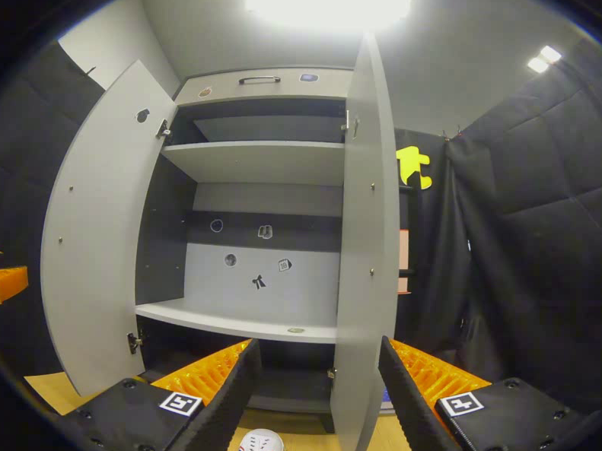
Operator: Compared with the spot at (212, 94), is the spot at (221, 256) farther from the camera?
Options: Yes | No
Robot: Yes
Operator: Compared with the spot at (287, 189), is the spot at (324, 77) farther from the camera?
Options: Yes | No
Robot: No
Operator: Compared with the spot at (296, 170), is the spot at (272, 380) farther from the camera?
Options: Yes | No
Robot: No
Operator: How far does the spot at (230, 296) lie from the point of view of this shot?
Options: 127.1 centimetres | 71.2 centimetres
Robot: 71.2 centimetres
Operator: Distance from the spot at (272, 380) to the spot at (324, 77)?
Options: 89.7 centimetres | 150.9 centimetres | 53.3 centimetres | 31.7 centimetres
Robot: 89.7 centimetres
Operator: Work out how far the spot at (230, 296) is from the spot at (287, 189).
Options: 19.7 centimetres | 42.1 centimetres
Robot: 42.1 centimetres
